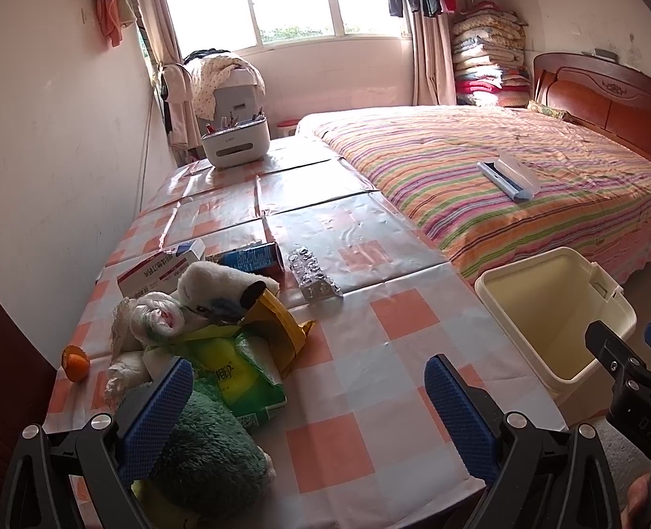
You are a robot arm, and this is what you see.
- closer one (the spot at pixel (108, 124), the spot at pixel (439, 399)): The spot at pixel (439, 399).
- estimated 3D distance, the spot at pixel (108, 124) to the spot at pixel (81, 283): 65 centimeters.
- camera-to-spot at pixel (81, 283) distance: 58 centimeters.
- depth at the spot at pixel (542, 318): 37 centimeters.
